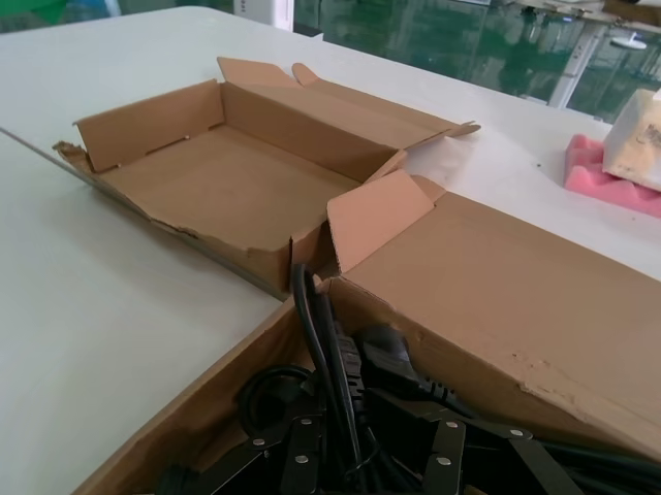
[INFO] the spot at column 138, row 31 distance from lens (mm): 755
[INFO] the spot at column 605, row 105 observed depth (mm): 2791
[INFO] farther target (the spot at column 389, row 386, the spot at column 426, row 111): spot at column 426, row 111
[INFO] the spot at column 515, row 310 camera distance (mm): 268
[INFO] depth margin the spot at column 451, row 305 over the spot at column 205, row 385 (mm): 66
